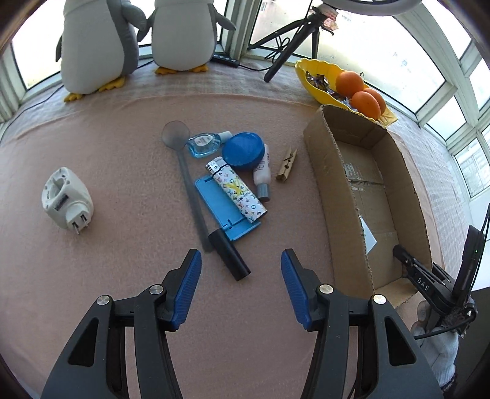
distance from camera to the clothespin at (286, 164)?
8.7 inches
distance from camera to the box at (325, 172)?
8.0 inches
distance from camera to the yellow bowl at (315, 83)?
11.5 inches
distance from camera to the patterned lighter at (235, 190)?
7.5 inches
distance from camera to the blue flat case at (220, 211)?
7.5 inches
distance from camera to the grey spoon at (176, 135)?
8.2 inches
